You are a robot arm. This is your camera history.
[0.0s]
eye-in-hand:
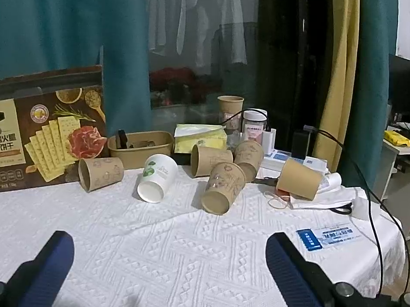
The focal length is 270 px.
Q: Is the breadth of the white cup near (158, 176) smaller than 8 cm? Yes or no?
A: Yes.
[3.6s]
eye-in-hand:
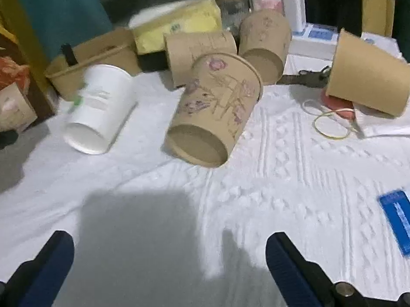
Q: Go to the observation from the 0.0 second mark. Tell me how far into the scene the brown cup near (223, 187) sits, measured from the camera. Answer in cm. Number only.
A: 47.2
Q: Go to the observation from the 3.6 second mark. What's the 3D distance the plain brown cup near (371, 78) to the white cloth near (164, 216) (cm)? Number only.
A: 22.5
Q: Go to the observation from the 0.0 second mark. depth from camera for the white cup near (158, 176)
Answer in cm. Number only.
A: 52.6
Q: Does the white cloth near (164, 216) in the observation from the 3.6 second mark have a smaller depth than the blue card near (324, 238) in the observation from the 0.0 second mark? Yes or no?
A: Yes.
